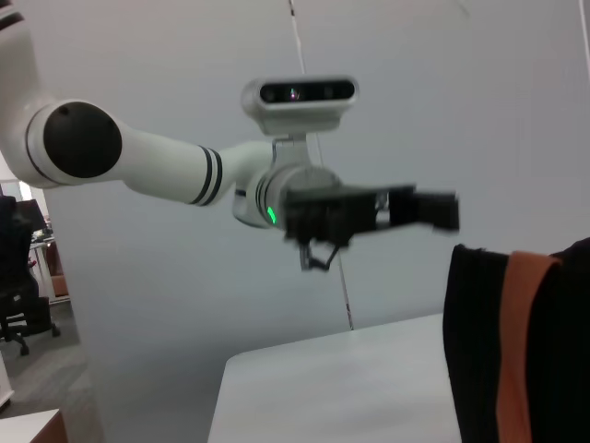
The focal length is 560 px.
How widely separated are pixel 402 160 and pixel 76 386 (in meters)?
2.681

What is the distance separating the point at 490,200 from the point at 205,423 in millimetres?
551

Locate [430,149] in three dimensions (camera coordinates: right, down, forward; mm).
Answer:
(192, -110, 836)

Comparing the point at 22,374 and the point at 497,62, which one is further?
the point at 22,374

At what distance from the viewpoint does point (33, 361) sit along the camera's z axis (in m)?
3.584

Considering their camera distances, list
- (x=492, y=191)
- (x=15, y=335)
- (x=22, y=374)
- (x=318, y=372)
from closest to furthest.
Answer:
(x=318, y=372), (x=492, y=191), (x=22, y=374), (x=15, y=335)

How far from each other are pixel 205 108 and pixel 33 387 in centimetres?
281.0

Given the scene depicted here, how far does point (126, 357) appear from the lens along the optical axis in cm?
85.0

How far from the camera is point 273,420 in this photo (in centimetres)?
60.6

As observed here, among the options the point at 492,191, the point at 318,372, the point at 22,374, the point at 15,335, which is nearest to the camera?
the point at 318,372

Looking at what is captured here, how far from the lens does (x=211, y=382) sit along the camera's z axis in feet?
2.814

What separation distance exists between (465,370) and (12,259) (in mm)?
4355

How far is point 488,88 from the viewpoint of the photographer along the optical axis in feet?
2.721

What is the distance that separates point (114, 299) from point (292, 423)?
381 millimetres

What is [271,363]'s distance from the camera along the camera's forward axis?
78.0 cm

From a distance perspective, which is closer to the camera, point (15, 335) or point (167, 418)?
point (167, 418)

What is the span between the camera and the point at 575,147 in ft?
2.774

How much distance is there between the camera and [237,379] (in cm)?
73.9

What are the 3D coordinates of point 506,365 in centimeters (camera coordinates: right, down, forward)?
(10.8, 7.6, 29.7)

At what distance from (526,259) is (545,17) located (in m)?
0.667

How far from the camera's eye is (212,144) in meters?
0.822

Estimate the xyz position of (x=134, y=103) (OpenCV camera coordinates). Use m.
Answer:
(-0.241, -0.171, 0.809)
